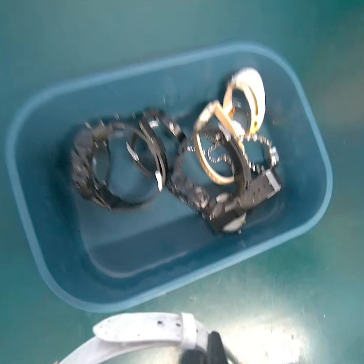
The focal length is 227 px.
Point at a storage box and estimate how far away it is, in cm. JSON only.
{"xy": [310, 141], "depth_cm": 20.3}
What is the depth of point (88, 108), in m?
0.186
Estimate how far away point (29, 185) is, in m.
0.166
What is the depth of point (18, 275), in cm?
20.5
